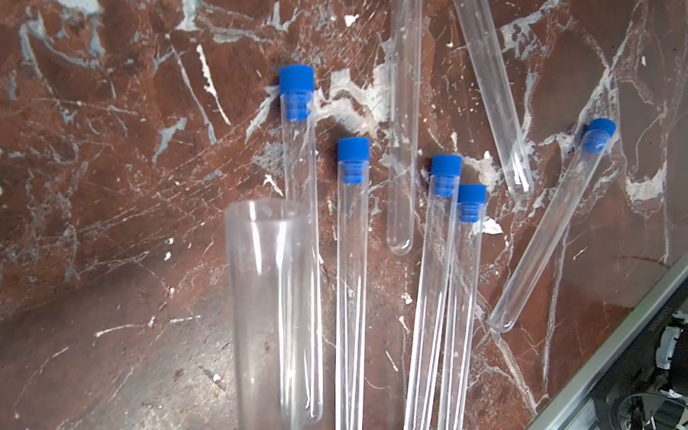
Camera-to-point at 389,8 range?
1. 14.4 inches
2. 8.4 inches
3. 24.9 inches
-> 2
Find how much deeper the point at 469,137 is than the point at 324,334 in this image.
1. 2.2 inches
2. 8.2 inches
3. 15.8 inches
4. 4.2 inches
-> 1
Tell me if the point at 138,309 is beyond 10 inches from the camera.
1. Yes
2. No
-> 2
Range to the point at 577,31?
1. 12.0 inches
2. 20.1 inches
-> 1
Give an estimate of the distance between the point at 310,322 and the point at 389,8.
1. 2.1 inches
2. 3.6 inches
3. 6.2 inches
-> 3
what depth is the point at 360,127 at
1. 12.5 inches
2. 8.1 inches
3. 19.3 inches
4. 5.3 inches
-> 2
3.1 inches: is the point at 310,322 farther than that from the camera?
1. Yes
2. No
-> 1
